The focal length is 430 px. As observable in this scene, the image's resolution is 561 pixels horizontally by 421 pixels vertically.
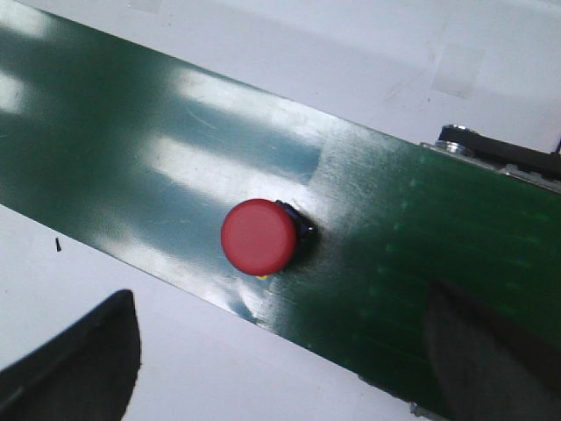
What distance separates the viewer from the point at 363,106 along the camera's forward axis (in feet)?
1.156

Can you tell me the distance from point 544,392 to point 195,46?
1.233 feet

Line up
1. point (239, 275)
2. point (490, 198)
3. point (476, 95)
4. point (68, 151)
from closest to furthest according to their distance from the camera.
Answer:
point (490, 198) < point (239, 275) < point (68, 151) < point (476, 95)

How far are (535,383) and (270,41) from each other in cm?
34.9

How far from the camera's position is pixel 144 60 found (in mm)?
311

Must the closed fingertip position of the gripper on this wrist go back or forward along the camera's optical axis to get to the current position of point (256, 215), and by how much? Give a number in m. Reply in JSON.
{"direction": "forward", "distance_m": 0.063}

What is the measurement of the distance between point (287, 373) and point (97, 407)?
27.7 centimetres

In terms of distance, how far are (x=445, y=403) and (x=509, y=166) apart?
14.9 cm

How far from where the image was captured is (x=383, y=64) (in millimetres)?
353

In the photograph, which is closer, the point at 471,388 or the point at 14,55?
the point at 471,388

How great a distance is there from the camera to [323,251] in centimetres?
27.9

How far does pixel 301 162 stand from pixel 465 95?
0.501 ft

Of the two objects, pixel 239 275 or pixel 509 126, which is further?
pixel 509 126

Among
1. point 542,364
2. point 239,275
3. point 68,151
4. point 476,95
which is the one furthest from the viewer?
point 476,95

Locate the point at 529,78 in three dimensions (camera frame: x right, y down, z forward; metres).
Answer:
(0.192, -0.093, 0.333)

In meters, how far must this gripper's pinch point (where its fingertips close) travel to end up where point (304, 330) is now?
0.170

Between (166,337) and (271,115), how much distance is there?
20.9 centimetres

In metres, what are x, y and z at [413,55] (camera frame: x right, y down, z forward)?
(0.109, -0.116, 0.350)

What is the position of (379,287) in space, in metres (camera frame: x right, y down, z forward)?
(0.064, 0.055, 0.272)

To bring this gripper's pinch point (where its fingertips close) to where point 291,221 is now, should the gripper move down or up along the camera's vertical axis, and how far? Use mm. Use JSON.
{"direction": "up", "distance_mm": 23}

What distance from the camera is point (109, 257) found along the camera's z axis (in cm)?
38.5

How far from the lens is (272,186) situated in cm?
28.8

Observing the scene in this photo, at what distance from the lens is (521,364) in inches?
2.92

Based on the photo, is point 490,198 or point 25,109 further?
point 25,109

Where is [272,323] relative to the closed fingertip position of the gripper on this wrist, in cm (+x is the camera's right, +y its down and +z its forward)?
(-0.7, 4.8, 16.6)

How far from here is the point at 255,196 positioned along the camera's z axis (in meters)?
0.290

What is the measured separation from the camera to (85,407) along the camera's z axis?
86 millimetres
